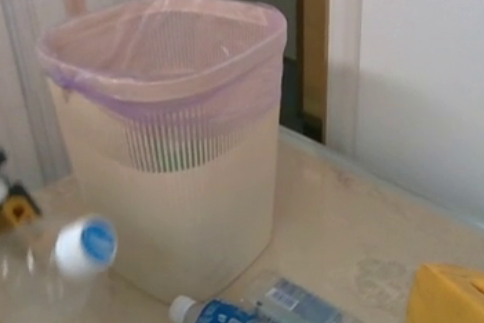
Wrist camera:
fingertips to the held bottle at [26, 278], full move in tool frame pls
left 10.5 centimeters, then down 19.9 centimeters, then forward 19.5 centimeters
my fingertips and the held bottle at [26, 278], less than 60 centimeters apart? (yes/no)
yes
